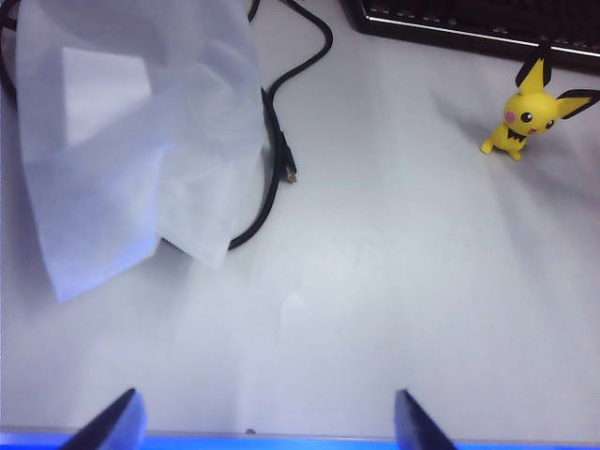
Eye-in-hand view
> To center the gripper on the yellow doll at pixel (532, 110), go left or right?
right
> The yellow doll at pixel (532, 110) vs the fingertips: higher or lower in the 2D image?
higher
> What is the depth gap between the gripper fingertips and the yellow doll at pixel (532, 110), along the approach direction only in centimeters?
21.1 cm
